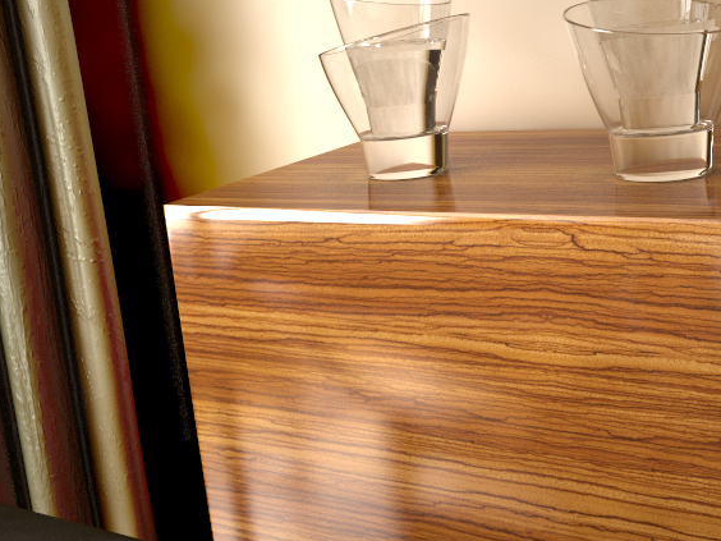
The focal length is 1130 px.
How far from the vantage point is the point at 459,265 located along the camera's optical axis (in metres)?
0.95

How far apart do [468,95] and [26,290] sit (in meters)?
0.64

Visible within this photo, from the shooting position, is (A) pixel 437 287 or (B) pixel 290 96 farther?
(B) pixel 290 96

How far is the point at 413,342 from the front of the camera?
3.29ft

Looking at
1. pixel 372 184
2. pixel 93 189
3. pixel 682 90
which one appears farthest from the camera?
pixel 93 189

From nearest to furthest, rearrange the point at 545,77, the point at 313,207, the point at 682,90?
1. the point at 682,90
2. the point at 313,207
3. the point at 545,77

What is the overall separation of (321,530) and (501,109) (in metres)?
0.56

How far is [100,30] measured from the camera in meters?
1.69

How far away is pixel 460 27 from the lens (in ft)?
3.53

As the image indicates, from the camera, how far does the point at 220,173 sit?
1670 millimetres

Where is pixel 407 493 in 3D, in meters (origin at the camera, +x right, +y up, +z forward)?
(0.04, -0.20, 1.05)

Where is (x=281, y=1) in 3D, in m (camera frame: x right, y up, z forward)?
(-0.11, 0.37, 1.52)

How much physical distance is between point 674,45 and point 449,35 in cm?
24

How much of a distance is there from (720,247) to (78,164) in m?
0.93

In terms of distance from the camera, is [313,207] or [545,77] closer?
[313,207]

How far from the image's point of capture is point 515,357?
0.95 meters

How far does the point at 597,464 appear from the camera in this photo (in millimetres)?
933

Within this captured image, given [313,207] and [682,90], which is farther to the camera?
[313,207]

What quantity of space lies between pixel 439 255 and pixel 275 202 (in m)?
0.19

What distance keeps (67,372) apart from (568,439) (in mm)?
900

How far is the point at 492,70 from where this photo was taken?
1.37 m

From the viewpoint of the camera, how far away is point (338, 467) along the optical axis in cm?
109

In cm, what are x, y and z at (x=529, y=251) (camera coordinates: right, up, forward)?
(14, 2, 91)
